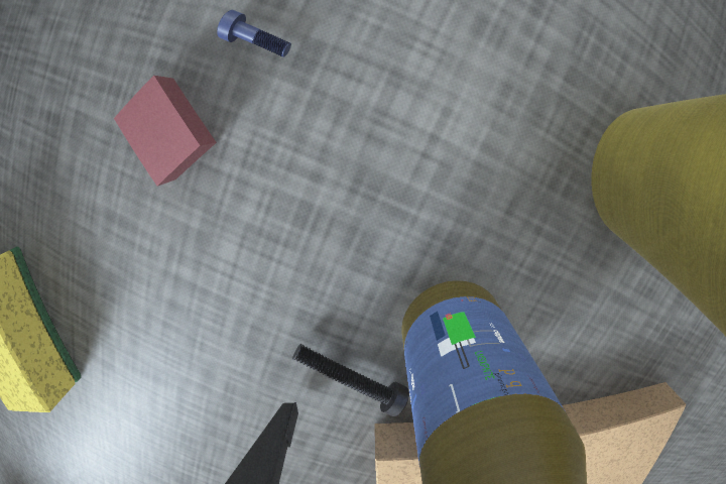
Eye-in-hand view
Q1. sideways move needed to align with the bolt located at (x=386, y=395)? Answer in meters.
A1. Right: 0.01m.

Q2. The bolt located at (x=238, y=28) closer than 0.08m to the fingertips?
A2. No.

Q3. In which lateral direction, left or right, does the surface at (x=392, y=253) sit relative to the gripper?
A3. Right.

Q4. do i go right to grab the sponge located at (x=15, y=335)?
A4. No.

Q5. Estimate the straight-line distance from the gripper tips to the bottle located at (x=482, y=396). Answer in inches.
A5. 4in.

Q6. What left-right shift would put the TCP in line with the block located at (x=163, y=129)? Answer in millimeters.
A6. Left: 68mm.

